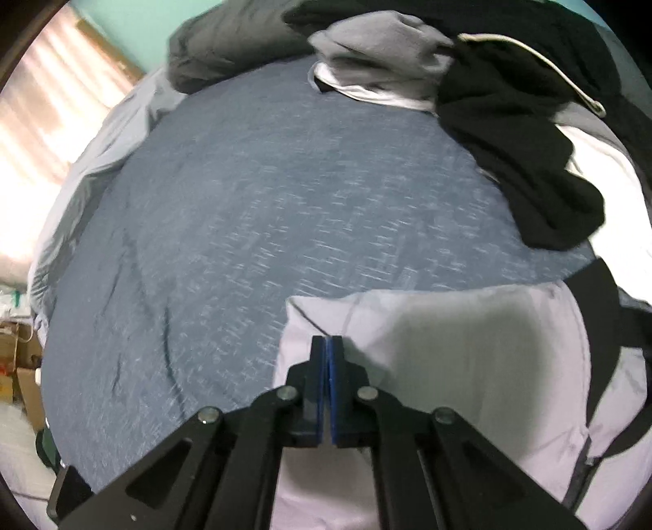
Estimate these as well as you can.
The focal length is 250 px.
Q1. What is the distance between the camera and the spot at pixel (240, 356), in mm? Answer in a sentence.
A1. The camera is separated from the spot at pixel (240, 356) by 175 millimetres.

Q2. Estimate how far from the lens the spot at pixel (266, 93) is. [mm] Answer in a sentence.
A2. The distance from the camera to the spot at pixel (266, 93) is 341 millimetres.

Q3. 73 millimetres — is the spot at pixel (450, 381) closer than that to the camera? Write 1 for yes and 0 for no.
A3. 0

Q4. Am I right that the spot at pixel (272, 227) is closer to the camera than the spot at pixel (519, 276), or not? Write 1 for yes and 0 for no.
A4. 0

